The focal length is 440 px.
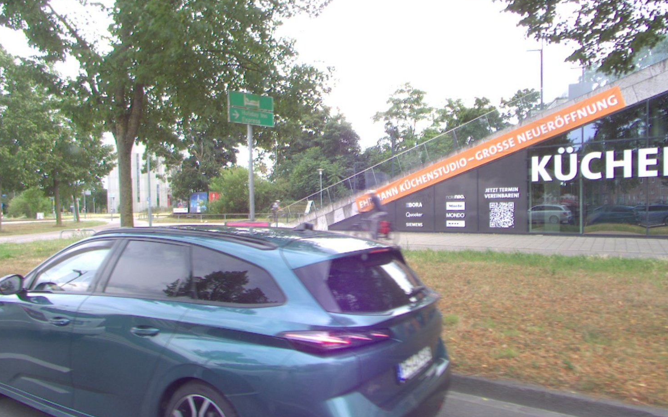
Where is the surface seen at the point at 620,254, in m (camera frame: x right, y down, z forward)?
(7.81, 1.20, 11.78)

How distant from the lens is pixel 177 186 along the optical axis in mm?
62898

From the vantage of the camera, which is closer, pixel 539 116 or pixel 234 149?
pixel 539 116

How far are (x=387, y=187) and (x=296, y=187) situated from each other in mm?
31885

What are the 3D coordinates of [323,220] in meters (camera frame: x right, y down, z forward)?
(-0.55, 0.62, 23.72)

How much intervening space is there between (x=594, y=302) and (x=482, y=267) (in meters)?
3.34

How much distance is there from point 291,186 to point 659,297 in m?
48.6

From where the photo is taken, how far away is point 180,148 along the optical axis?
1013 centimetres

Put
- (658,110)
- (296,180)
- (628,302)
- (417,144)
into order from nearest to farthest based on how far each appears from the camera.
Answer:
(628,302), (658,110), (417,144), (296,180)

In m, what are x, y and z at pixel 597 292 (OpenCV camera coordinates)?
(4.17, 1.29, 6.86)

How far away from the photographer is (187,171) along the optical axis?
203 feet

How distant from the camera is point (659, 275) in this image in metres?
8.25

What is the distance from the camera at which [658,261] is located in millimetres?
9540

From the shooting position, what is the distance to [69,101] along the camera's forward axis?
385 inches

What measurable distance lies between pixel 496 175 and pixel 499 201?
1.07m

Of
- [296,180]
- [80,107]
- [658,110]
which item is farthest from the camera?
[296,180]

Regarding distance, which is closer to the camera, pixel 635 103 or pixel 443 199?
pixel 635 103

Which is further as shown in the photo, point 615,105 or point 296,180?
point 296,180

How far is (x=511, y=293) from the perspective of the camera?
7018mm

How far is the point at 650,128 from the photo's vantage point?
24.0 metres

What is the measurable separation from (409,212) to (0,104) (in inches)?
1050

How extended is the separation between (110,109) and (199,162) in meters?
56.8

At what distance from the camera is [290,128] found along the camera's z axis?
9022 millimetres
